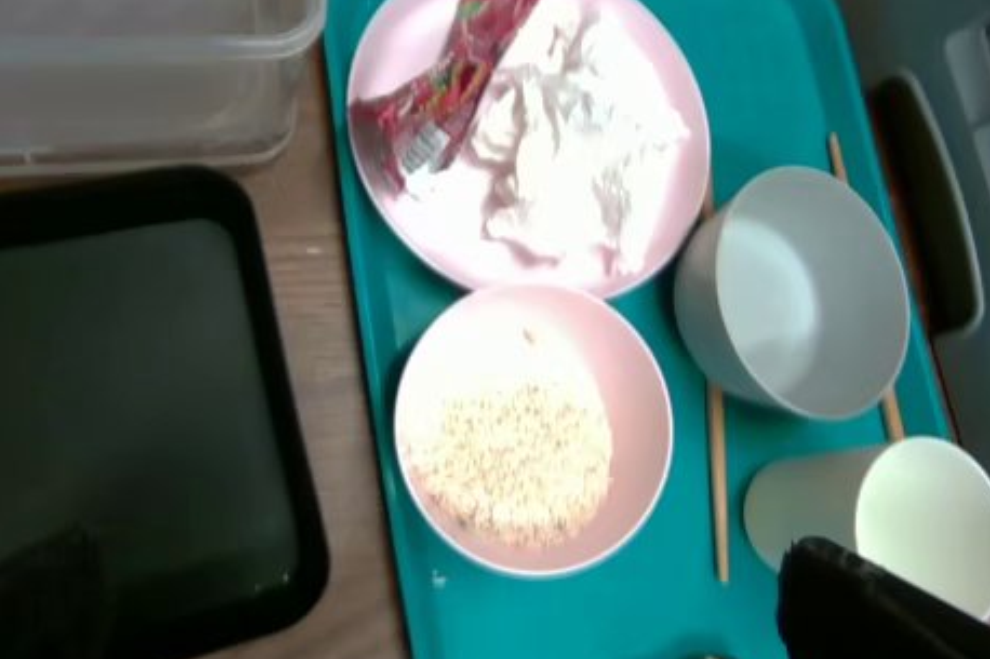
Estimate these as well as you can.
In image coordinates, is the black tray at (24, 385) located right or left of the rice? left
Using the wrist camera's axes, express the position of the round pale plate at (437, 225) relative to the rice at (511, 446) as left/right, up/down and forward/back distances. Answer in centimeters. Count right and up and forward as positive. [-3.3, 10.1, 2.1]
The round pale plate at (437, 225) stays where it is. Does the black tray at (24, 385) need to move up or down in the image to get there? up
Hey, can you tell me if the rice is narrower than 6.8 centimetres? Reply YES or NO. NO
